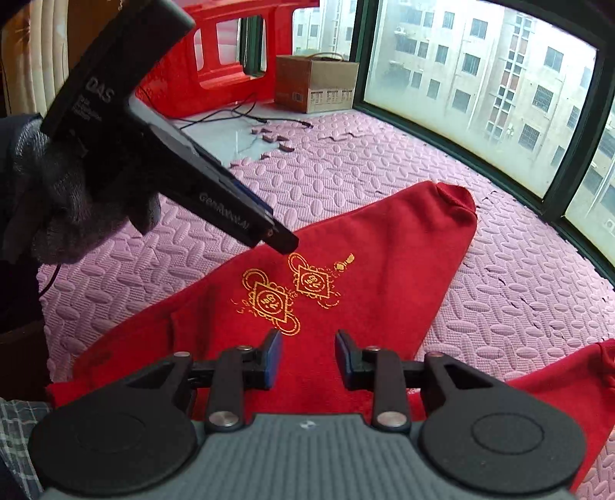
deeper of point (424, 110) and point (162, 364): Point (424, 110)
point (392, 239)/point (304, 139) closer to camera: Point (392, 239)
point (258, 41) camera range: 0.92 m
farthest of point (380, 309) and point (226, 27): Point (226, 27)
